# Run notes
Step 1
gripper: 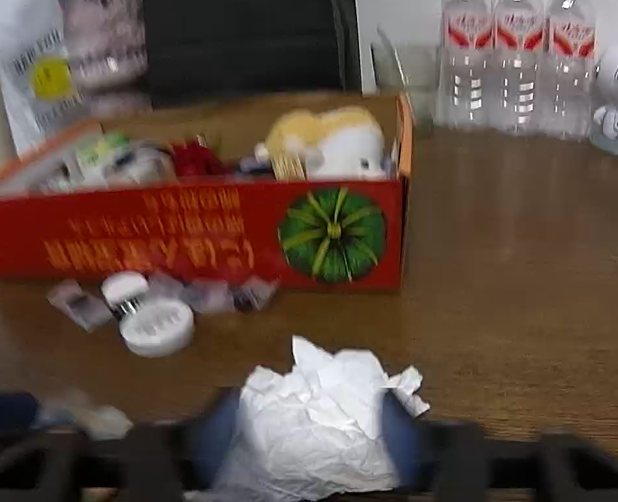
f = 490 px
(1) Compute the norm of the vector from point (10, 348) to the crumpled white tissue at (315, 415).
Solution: 21.9 centimetres
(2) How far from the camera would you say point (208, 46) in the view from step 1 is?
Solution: 54.3 centimetres
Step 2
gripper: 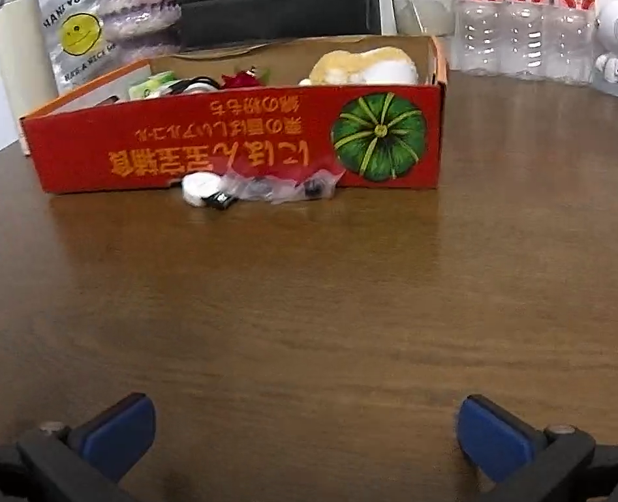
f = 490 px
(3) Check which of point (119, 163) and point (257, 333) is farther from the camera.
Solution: Point (119, 163)
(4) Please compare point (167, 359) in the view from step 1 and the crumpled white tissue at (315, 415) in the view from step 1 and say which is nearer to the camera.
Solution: The crumpled white tissue at (315, 415) in the view from step 1
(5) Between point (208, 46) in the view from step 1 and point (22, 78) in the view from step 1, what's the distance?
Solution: 36.3 centimetres
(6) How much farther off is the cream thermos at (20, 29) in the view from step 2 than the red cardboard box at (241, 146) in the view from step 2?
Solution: 11.4 centimetres
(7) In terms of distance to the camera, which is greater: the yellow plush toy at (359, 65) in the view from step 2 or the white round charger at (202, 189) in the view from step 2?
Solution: The yellow plush toy
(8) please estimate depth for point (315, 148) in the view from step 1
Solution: 37.5 centimetres
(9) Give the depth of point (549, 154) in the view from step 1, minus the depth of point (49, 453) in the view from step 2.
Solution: 41.8 centimetres
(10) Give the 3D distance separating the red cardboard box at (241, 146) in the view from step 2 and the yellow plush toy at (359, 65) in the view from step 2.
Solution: 18.0 centimetres
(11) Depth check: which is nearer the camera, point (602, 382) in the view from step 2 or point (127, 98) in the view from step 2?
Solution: Point (602, 382) in the view from step 2
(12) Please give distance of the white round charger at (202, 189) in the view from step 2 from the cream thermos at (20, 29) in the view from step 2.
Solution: 34.6 centimetres
